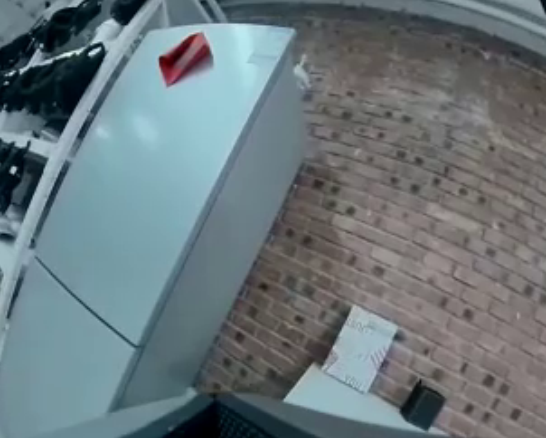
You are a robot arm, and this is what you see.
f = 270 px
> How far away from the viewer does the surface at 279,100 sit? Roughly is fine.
Around 29 inches
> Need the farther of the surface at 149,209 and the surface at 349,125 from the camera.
The surface at 349,125
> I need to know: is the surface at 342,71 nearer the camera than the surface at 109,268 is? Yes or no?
No
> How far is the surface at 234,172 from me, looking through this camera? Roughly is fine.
Around 25 inches
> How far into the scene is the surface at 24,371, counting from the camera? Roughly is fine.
Around 21 inches
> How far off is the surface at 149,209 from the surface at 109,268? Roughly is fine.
Around 7 inches
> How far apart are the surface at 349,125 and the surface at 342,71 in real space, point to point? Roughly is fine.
Around 13 inches
